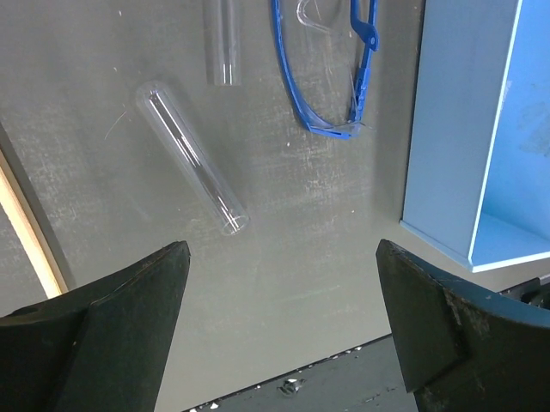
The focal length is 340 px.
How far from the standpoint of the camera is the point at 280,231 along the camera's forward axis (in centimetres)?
24.1

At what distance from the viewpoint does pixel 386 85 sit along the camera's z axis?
0.745 ft

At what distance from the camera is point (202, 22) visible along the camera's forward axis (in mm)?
185

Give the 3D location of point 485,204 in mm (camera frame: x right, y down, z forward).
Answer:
(165, -2, 267)

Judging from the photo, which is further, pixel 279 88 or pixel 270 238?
pixel 270 238

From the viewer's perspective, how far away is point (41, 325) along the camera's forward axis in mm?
60

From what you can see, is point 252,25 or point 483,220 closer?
point 252,25

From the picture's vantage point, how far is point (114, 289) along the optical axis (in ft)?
0.297

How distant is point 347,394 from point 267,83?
0.282m

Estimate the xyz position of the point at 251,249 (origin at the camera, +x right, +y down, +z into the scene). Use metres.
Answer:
(-0.020, 0.030, 0.239)

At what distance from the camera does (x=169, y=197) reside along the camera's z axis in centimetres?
21.1

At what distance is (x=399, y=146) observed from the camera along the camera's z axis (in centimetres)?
24.5

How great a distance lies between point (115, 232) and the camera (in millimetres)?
209

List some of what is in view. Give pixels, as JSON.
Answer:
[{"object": "blue-rimmed safety glasses", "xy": [331, 69]}]

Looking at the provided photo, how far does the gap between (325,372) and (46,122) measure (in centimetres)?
28.1

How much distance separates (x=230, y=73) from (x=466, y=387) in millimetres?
185

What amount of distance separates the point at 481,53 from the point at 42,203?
0.257 meters

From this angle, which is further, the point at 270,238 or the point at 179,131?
the point at 270,238
